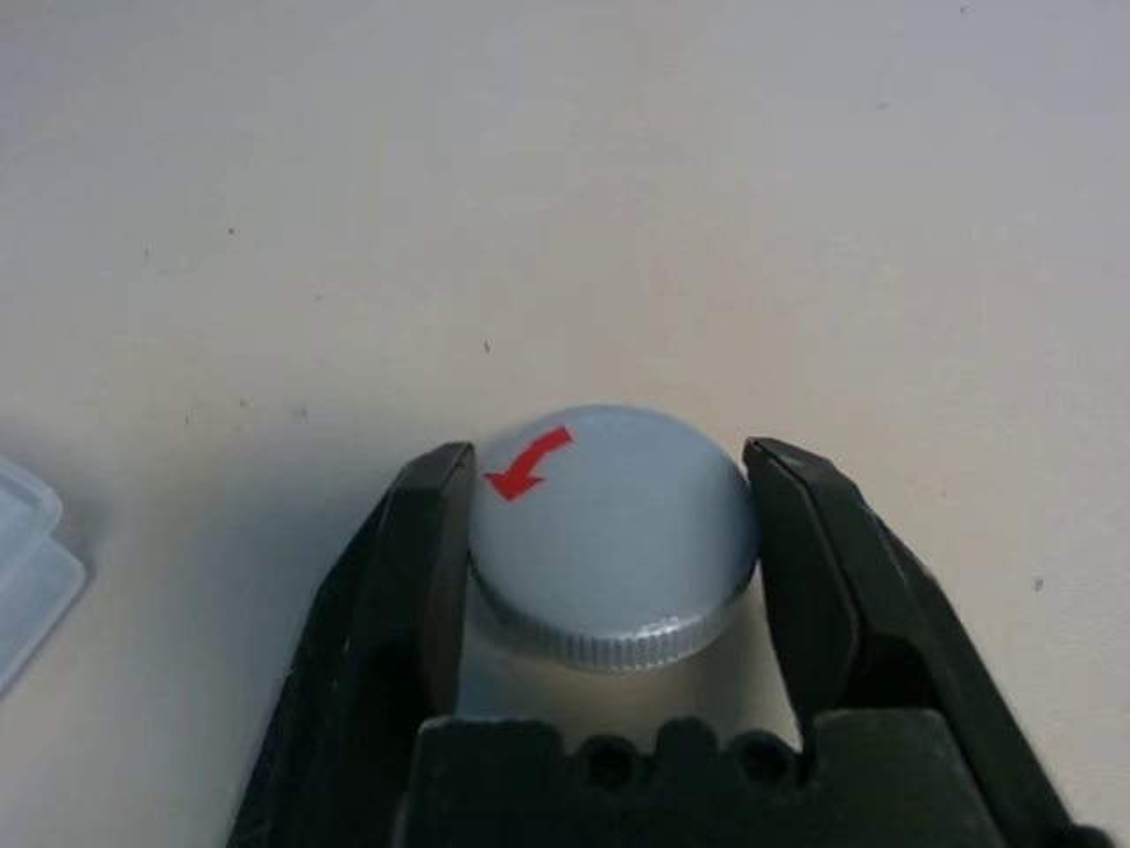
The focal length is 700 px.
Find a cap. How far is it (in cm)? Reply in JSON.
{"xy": [613, 522], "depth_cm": 11.1}
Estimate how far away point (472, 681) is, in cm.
12.2
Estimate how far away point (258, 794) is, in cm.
6.2
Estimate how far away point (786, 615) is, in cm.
10.0
